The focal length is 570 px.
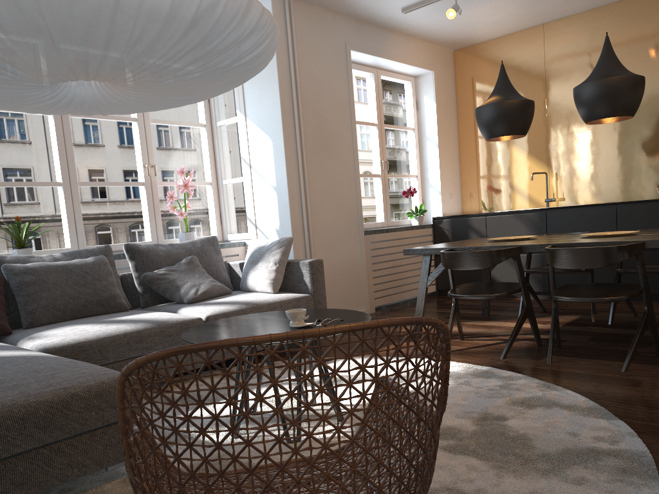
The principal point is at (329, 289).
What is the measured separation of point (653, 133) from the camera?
17.6 ft

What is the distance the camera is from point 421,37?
238 inches

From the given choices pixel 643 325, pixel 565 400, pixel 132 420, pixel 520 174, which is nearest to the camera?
pixel 132 420

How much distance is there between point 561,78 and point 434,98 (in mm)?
1312

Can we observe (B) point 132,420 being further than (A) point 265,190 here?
No

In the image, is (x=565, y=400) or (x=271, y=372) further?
(x=565, y=400)

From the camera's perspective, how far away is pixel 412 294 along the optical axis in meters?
6.09

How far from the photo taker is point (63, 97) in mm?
2185

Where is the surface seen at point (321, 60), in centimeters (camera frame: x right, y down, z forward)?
(-7, -203, 502)

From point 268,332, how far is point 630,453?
143 centimetres

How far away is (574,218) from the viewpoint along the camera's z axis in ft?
17.4

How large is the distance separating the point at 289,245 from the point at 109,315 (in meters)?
1.37

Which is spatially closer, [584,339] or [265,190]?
[584,339]

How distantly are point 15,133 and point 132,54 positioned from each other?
5405 centimetres

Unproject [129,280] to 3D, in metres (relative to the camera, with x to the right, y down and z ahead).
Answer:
(-1.45, -0.07, 4.14)

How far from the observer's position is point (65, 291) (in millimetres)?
3520

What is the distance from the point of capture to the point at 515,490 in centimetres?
182

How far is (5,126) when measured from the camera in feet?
155

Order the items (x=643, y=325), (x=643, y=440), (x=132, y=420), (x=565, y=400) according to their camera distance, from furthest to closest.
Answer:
(x=643, y=325) → (x=565, y=400) → (x=643, y=440) → (x=132, y=420)

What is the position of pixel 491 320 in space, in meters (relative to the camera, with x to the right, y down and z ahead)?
(1.35, 0.26, 4.72)

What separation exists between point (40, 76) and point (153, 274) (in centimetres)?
228

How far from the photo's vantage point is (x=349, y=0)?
4.89 meters

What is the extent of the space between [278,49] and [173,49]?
3100 mm
